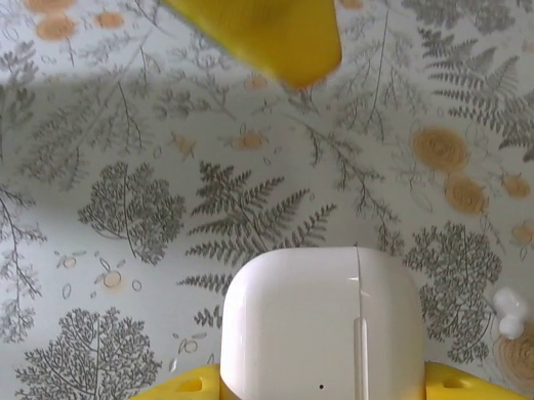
(1) To move the white earbud near (x=508, y=311) farther from the middle of the picture, which way would it have to go, left or right?
A. right B. left
Solution: A
(2) Would a person facing the camera need to reach to their left to get the white earbud near (x=508, y=311)?
A. yes B. no
Solution: A
